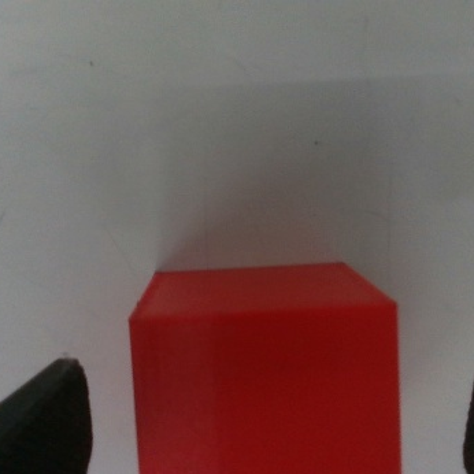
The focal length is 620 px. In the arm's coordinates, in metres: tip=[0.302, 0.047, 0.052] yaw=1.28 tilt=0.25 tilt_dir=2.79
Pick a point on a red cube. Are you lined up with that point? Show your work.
Red cube: pixel (265, 377)
Where the gripper would land: (278, 410)
Gap right in the picture ≈ -0.002 m
Gap up in the picture ≈ 0.008 m
Picture right, in the arm's axes = (cos(yaw), sin(yaw)) = (cos(1.28), sin(1.28)) = (0.287, 0.958)
Picture up, in the arm's axes = (-sin(yaw), cos(yaw)) = (-0.958, 0.287)
Move = gap right × picture right + gap up × picture up = -0.002 × (0.287, 0.958) + 0.008 × (-0.958, 0.287) = (-0.008, 0.000) m
Target = tip + move = (0.302, 0.047) + (-0.008, 0.000) = (0.294, 0.047) m
Distance to move = √((-0.008)² + 0.000²) = 0.008 m
Lined up (within 0.02 m)? 0.008 < 0.02, so yes
